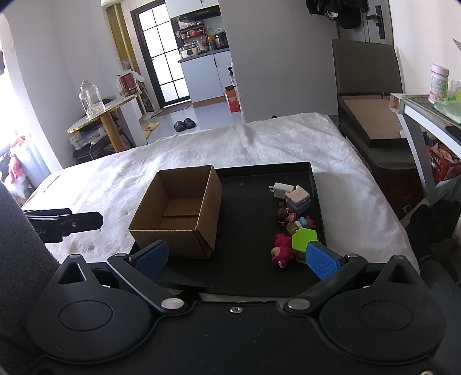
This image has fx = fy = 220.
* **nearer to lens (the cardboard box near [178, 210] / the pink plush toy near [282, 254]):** pink plush toy
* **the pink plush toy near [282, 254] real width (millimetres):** 41
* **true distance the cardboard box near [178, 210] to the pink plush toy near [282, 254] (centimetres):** 30
